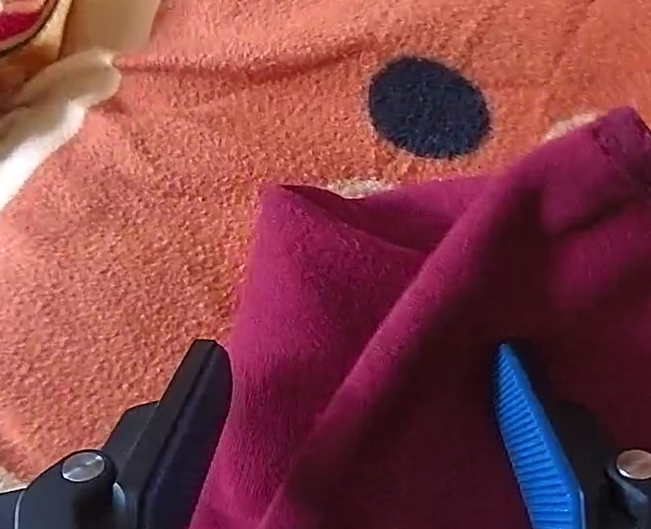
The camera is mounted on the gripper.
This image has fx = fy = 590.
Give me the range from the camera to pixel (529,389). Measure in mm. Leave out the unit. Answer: 94
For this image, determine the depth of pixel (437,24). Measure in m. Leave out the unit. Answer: 0.148
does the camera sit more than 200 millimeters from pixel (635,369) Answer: No
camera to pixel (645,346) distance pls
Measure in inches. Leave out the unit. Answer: 4.2
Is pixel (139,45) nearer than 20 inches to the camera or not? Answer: Yes
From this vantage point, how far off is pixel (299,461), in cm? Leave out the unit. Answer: 10.7
